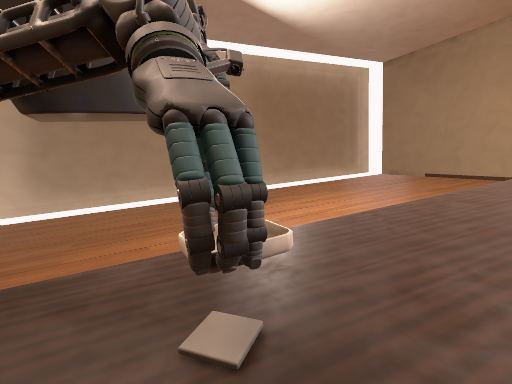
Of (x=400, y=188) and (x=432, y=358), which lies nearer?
(x=432, y=358)

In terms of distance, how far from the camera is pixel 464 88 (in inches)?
234.62

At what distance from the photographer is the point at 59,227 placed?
3.906 m

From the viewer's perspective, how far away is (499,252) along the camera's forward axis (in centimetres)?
34.1

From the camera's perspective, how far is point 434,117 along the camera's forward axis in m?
6.590

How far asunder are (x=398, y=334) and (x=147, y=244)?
301.6 cm

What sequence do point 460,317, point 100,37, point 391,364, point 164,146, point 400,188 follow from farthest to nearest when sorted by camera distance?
point 164,146 > point 400,188 > point 100,37 > point 460,317 > point 391,364

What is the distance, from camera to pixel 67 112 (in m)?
0.617

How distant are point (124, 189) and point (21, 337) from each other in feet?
19.571

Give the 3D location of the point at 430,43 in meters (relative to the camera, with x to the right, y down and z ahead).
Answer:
(4.132, -3.517, 6.363)

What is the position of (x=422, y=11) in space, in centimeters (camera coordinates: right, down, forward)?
(294.9, -319.7, 476.0)

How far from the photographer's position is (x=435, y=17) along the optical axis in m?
5.025

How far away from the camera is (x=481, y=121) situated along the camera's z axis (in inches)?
226.68

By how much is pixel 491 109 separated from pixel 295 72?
14.474ft

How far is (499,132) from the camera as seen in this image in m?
5.511

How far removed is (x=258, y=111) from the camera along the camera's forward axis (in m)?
6.815

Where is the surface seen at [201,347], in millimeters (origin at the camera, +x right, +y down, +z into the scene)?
(-40, 114, 197)

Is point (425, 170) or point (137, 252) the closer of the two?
point (137, 252)

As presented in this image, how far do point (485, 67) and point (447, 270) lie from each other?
746.9 cm

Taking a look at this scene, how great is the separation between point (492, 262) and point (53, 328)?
46.7 centimetres

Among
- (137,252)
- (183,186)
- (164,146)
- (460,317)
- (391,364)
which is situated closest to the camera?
(183,186)

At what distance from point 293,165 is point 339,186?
1.686 metres

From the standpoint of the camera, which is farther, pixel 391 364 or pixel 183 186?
pixel 391 364
